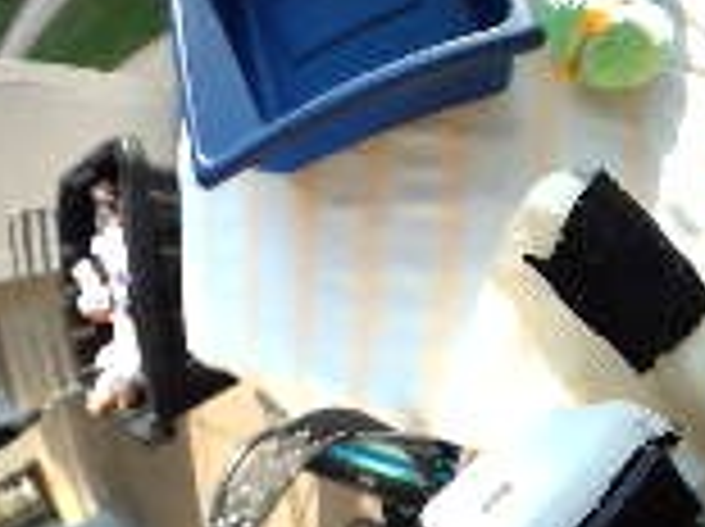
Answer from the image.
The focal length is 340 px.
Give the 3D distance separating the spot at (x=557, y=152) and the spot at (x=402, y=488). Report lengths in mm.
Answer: Approximately 364 millimeters.
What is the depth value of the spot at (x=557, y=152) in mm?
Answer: 235 millimeters or so.
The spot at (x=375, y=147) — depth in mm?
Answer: It's roughly 294 millimeters from the lens.
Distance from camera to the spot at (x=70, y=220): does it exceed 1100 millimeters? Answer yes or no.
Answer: No.
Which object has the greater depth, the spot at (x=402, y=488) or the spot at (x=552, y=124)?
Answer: My answer is the spot at (x=402, y=488).
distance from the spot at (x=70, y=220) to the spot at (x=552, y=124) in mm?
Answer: Roughly 867 millimeters.
